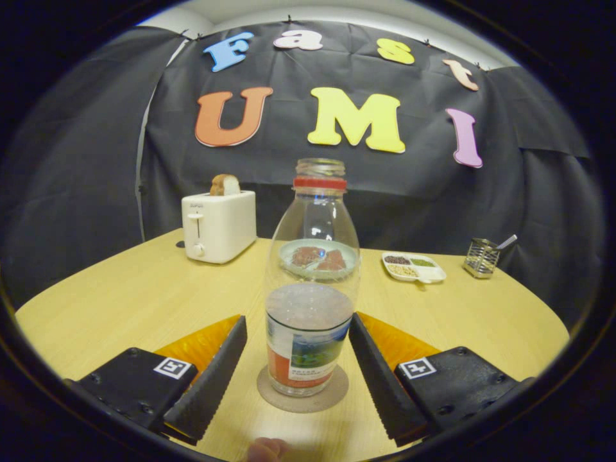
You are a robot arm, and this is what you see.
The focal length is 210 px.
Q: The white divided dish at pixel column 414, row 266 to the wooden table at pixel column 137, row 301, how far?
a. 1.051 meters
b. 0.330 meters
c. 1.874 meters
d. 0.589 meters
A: d.
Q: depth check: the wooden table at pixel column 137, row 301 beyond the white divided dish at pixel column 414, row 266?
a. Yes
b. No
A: b.
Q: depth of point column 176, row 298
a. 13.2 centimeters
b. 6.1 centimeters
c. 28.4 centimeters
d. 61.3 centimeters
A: c.
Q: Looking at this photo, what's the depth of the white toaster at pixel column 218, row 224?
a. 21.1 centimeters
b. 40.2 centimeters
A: b.
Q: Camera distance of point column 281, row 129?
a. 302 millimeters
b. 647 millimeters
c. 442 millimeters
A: b.
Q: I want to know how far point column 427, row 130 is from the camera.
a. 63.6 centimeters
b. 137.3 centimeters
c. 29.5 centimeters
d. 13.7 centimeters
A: a.
